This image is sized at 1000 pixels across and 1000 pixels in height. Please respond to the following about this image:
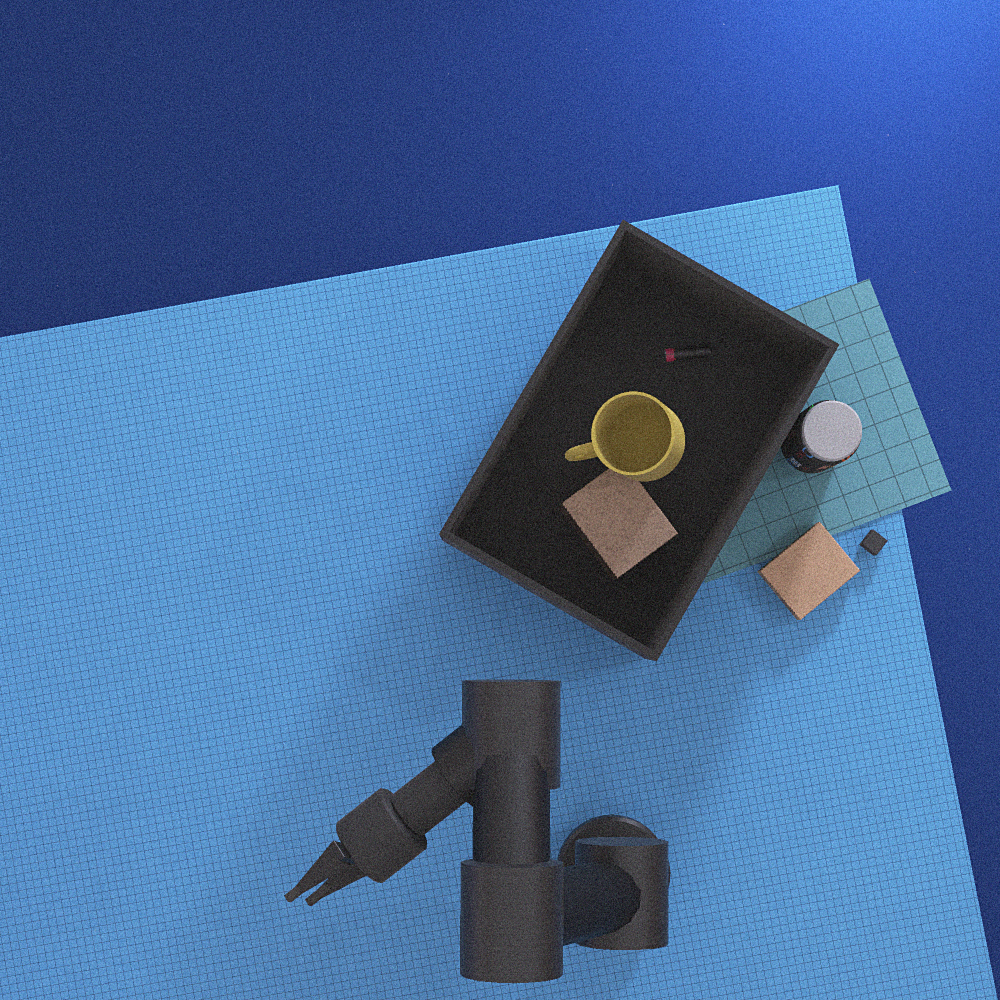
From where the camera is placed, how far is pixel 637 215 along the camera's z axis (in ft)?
9.775

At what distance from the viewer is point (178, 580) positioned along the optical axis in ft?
7.657

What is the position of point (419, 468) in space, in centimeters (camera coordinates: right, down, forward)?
(-9.0, -3.5, 234.2)

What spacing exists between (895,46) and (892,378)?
2.743ft

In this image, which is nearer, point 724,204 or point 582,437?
point 582,437

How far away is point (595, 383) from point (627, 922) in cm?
61.0

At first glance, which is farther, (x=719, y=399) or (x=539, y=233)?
(x=539, y=233)

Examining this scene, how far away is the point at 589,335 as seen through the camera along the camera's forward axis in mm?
2345

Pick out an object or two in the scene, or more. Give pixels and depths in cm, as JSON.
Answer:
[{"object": "battery", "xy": [687, 353], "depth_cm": 233.0}, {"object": "box", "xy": [808, 571], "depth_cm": 230.7}]

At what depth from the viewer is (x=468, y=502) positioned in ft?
7.269

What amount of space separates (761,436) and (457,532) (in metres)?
0.355

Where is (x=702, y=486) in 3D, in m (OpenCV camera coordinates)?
(0.226, -0.015, 2.335)

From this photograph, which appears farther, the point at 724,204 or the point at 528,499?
the point at 724,204

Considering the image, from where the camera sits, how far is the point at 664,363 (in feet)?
7.689

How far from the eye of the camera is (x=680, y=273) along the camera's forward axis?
2.239 meters

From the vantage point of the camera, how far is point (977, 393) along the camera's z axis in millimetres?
2965

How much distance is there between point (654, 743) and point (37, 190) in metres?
1.273

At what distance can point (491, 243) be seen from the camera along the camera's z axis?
9.766ft
